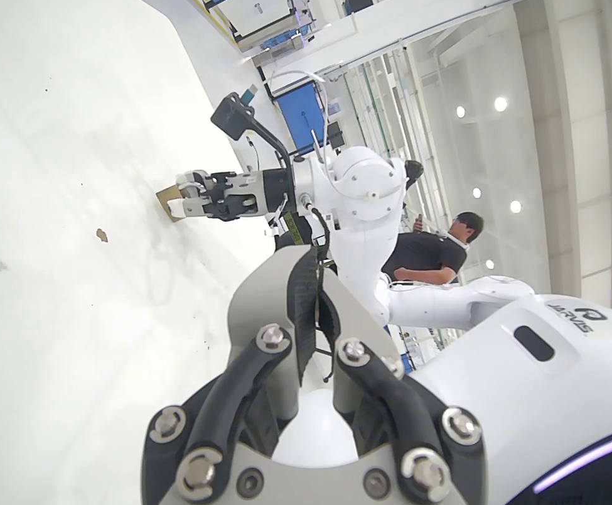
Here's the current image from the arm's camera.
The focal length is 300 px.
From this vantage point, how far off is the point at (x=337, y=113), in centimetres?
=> About 569.1 centimetres
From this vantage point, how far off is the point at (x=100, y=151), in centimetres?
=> About 34.2 centimetres
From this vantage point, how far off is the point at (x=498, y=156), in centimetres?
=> About 447.8 centimetres
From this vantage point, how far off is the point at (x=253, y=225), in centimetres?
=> About 74.9 centimetres
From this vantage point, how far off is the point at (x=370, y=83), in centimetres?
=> About 571.7 centimetres
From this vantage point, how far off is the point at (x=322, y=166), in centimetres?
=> About 37.6 centimetres
